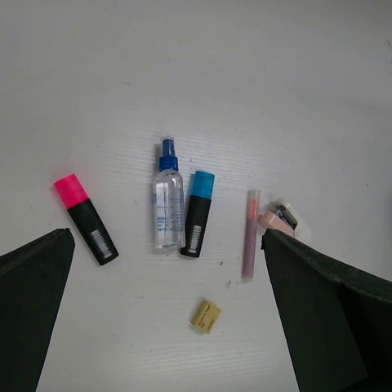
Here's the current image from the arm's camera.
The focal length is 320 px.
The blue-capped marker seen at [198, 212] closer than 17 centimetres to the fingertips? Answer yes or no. No.
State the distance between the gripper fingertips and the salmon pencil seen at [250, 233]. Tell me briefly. 28.4 centimetres in a straight line.
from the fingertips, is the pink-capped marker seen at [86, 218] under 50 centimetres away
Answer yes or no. Yes.
